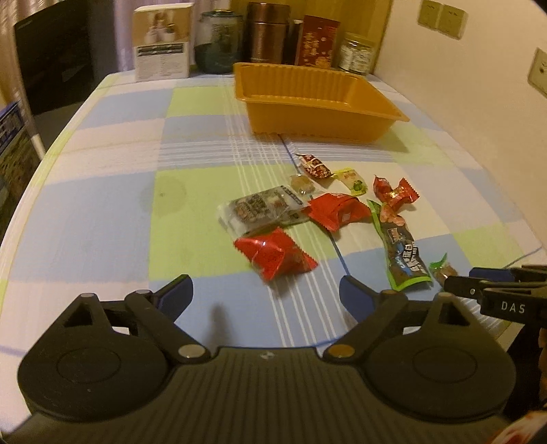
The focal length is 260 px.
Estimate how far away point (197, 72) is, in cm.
54.6
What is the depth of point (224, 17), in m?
0.449
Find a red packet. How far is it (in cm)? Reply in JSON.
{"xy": [274, 253], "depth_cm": 18.6}
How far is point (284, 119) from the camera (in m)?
0.340
